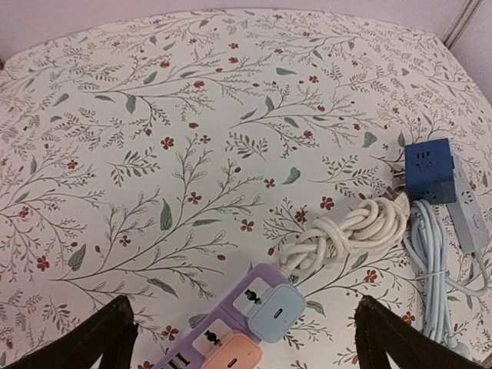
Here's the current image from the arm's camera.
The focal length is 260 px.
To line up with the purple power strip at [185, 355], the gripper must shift left.
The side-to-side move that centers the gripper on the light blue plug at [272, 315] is nineteen millimetres right.
